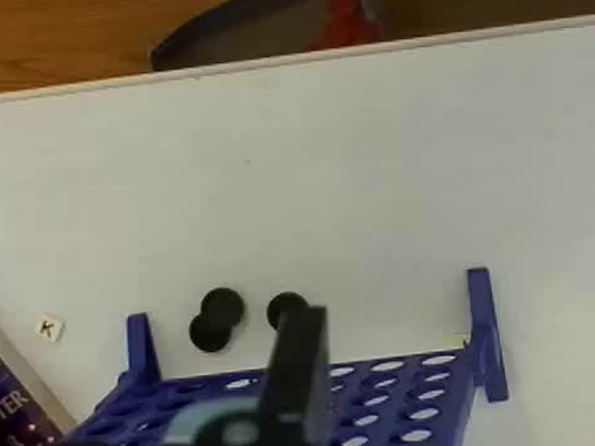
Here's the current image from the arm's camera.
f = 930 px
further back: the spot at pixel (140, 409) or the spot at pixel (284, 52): spot at pixel (284, 52)
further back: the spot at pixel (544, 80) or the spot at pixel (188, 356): spot at pixel (188, 356)
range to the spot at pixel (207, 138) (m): 0.694
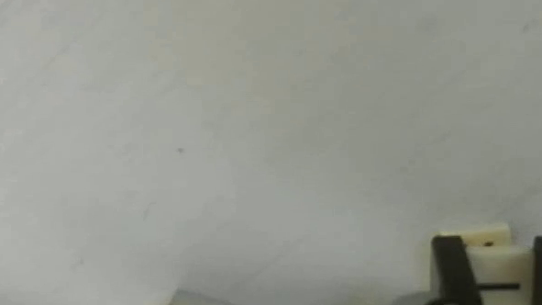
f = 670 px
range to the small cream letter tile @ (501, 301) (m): 0.165
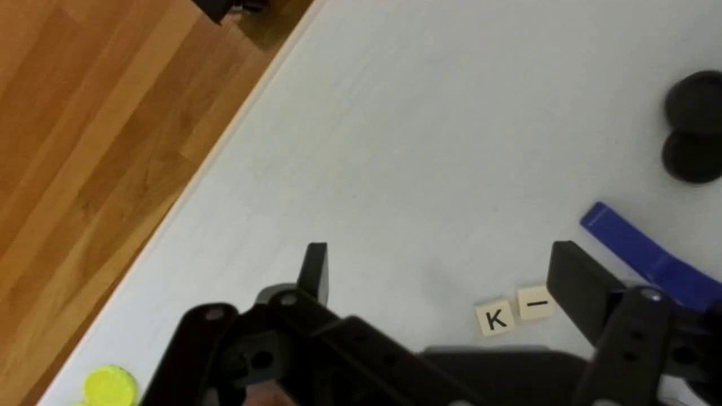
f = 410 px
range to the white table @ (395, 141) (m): 0.214
